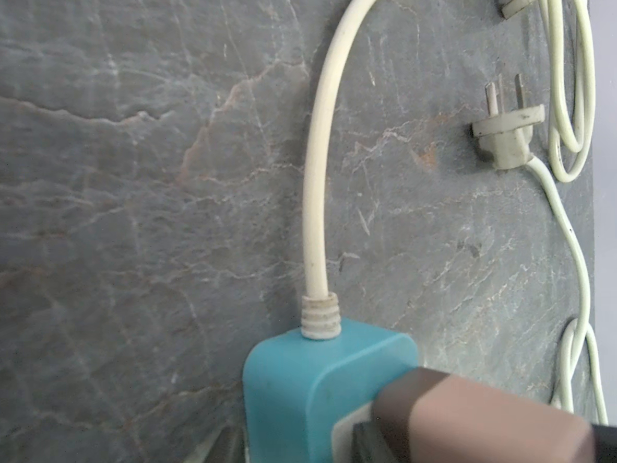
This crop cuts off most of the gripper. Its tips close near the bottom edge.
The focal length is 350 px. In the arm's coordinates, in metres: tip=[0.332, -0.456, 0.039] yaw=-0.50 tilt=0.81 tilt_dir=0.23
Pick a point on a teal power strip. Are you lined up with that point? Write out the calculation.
Teal power strip: at (306, 380)
Spot straight below the gripper: (288, 450)
Error right in the image ≈ 0.000 m
Error up in the image ≈ 0.019 m
Image right, in the arm's axes = (cos(yaw), sin(yaw)) = (cos(-0.50), sin(-0.50)) = (0.878, -0.479)
Image up, in the arm's axes = (-sin(yaw), cos(yaw)) = (0.479, 0.878)
Move = error right * image right + error up * image up = 0.000 * (0.878, -0.479) + 0.019 * (0.479, 0.878) = (0.009, 0.017) m
New position = tip + move = (0.332, -0.456) + (0.009, 0.017) = (0.341, -0.439) m
Distance to move = sqrt(0.009^2 + 0.017^2) = 0.019 m
Lined up (within 0.02 m)? 0.019 < 0.02, so yes
